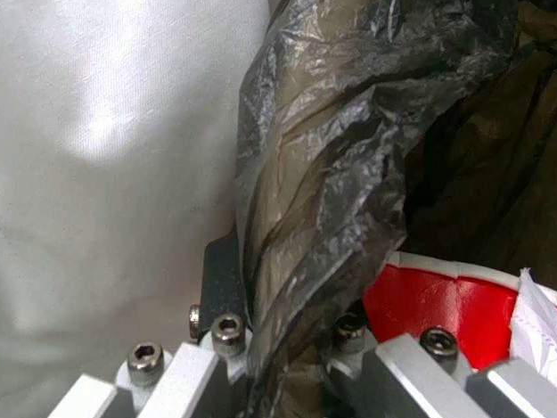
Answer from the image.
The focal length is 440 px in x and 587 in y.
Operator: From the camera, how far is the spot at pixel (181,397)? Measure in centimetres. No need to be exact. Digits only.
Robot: 8
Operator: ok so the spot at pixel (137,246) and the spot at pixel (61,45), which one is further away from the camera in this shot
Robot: spot at pixel (137,246)
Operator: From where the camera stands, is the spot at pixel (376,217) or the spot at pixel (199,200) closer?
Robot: spot at pixel (376,217)
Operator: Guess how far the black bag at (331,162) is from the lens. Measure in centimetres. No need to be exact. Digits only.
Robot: 10
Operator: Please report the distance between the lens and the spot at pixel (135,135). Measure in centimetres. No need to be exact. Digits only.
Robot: 11
